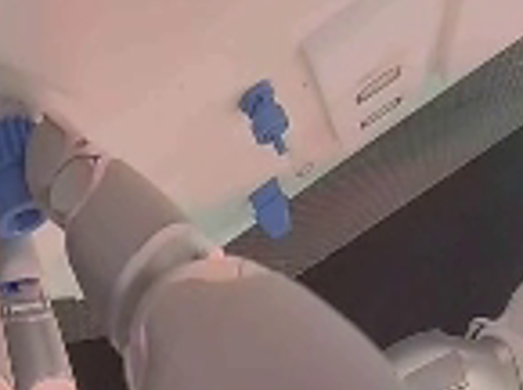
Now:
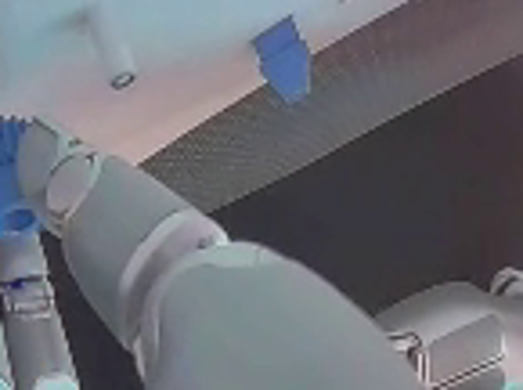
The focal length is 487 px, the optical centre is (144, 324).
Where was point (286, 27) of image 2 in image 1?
[271, 186]
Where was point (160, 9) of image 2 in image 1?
[181, 197]
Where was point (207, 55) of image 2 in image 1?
[215, 213]
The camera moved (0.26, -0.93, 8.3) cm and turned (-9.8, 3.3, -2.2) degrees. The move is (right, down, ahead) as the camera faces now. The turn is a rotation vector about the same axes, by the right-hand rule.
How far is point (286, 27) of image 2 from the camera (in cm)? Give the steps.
Same point in image 1: (271, 186)
Lens distortion: too large to triangulate
Depth by eye ~ 18.3 cm
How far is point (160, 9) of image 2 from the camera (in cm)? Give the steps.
Same point in image 1: (181, 197)
Lens distortion: too large to triangulate
Depth by eye ~ 14.1 cm
